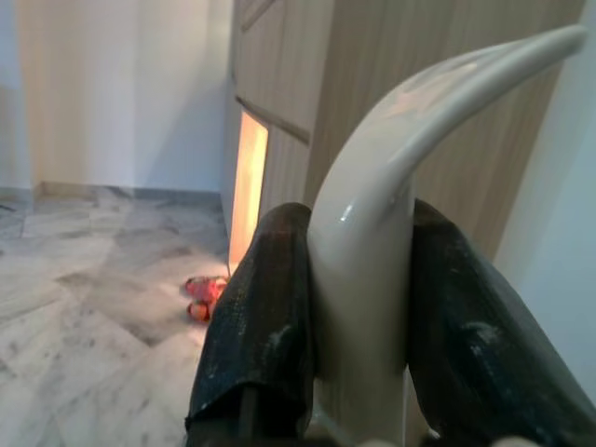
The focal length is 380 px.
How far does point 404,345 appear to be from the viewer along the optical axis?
0.072 meters

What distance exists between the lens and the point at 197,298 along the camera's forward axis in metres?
1.360

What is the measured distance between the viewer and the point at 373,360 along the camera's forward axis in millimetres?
72

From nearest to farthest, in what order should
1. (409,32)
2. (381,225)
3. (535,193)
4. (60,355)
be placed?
1. (381,225)
2. (409,32)
3. (535,193)
4. (60,355)

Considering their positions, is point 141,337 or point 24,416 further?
point 141,337

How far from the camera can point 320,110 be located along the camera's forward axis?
639 millimetres

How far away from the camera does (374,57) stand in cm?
61.4

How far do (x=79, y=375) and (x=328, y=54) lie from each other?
1033 mm

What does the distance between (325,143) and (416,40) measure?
0.732 feet

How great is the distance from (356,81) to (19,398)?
1078 millimetres

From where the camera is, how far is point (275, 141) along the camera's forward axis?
0.910 meters

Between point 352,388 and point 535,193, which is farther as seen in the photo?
point 535,193

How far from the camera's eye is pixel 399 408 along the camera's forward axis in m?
0.078

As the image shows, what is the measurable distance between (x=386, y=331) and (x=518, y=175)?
0.863 meters

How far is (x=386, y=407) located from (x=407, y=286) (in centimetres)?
2.8

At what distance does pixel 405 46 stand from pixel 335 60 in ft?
0.390

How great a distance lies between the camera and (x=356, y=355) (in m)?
0.071

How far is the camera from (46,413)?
0.904m

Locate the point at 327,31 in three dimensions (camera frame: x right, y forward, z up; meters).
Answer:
(0.047, 0.607, 0.301)

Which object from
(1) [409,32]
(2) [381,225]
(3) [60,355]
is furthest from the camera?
(3) [60,355]

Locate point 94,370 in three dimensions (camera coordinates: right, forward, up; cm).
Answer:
(-57.1, 104.9, -42.7)

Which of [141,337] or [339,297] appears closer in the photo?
[339,297]

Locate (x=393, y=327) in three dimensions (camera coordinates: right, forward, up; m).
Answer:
(0.018, 0.070, -0.020)
